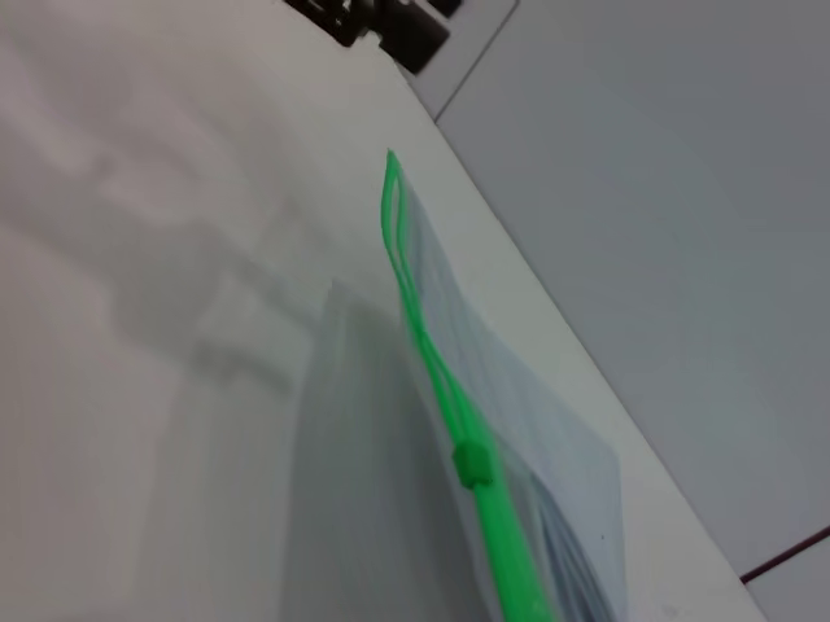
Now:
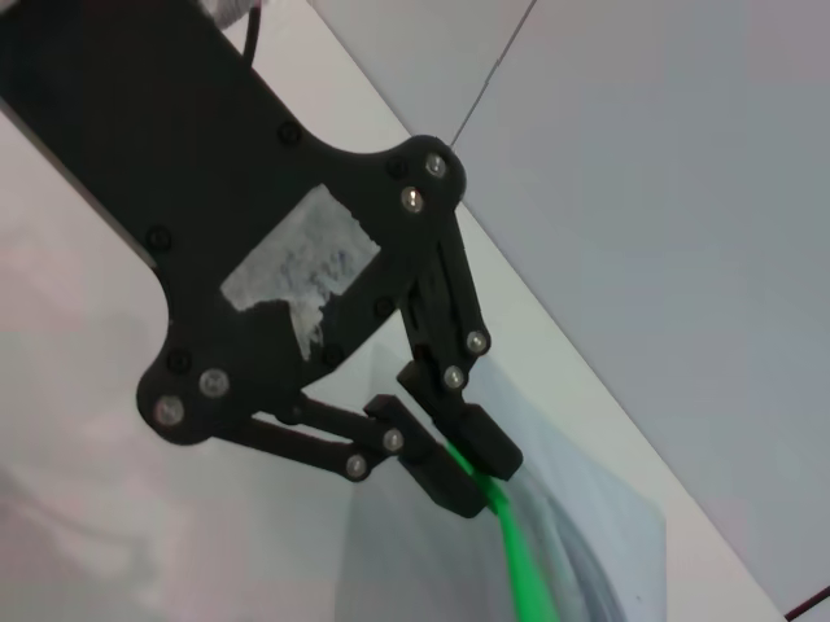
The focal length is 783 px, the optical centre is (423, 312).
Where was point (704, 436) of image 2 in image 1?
[680, 401]
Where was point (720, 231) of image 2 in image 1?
[718, 199]
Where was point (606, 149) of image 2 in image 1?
[611, 110]
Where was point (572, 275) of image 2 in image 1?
[563, 235]
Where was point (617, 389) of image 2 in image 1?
[598, 352]
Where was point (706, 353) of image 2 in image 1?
[690, 320]
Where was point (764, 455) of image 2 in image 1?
[738, 423]
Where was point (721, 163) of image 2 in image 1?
[727, 131]
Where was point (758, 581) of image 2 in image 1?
[719, 545]
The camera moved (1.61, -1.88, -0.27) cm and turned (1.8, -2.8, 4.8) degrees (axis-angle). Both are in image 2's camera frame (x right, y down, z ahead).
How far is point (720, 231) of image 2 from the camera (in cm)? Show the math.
Match in image 1: (718, 199)
Lens distortion: small
Without the rotation = (718, 199) rotated by (-1.8, 2.8, -4.8) degrees = (751, 196)
Parallax in y = 196 - 231 = -35 px
Pixels from centre = 196 - 312 = -116 px
Depth = (focal length * move down - pixels from centre * move ahead) / parallax = (783 * (-1.88) - (-116) * (-0.27)) / (-35) = (-1472.04 - 31.32) / (-35) = -1503.36 / (-35) = 43.0 cm
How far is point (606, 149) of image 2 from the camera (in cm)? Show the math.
Match in image 1: (611, 110)
Lens distortion: small
Without the rotation = (611, 110) rotated by (-1.8, 2.8, -4.8) degrees = (634, 117)
Parallax in y = 117 - 149 = -32 px
Pixels from centre = 117 - 312 = -195 px
Depth = (focal length * move down - pixels from centre * move ahead) / parallax = (783 * (-1.88) - (-195) * (-0.27)) / (-32) = (-1472.04 - 52.65) / (-32) = -1524.69 / (-32) = 47.6 cm
